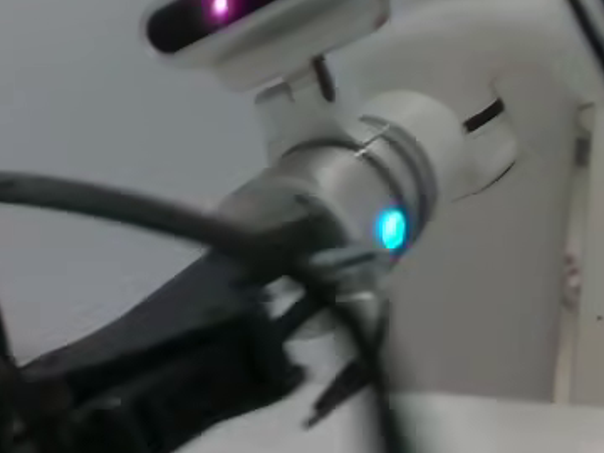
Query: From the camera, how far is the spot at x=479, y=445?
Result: 69.7 cm, roughly.
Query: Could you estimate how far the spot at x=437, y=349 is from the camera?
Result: 195.0 cm.
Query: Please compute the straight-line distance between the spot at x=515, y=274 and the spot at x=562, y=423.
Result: roughly 121.4 cm
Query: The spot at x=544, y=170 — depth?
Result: Roughly 191.0 cm.
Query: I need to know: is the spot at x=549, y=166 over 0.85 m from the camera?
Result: yes
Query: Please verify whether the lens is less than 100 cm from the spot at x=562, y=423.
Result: yes
